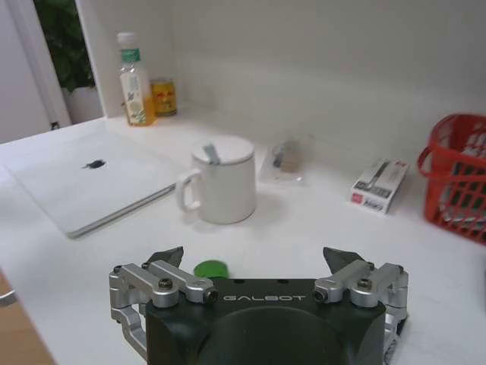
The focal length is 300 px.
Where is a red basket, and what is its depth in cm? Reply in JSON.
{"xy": [463, 183], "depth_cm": 35.6}
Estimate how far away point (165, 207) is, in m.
0.448
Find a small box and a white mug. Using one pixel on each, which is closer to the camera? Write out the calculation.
Small box: pixel (377, 185), depth ≈ 45.7 cm
White mug: pixel (224, 178), depth ≈ 37.8 cm
Compare the depths: 37.8 < 45.7
Closer to the camera: white mug
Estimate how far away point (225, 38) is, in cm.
72.2
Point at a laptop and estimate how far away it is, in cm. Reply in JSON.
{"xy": [92, 178], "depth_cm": 50.2}
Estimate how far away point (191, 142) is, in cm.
65.5
